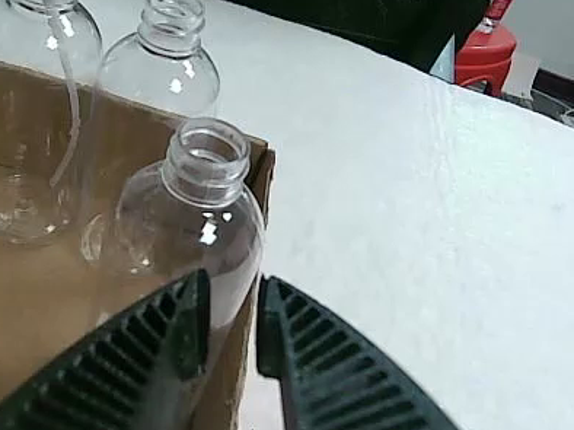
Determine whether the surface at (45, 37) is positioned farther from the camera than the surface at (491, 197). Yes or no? No
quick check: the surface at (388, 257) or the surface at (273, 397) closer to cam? The surface at (273, 397)
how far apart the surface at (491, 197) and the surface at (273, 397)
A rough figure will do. 8 inches
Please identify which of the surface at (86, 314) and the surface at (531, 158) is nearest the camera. The surface at (86, 314)
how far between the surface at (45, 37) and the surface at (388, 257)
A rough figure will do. 7 inches
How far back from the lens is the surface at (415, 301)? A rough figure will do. 12 inches
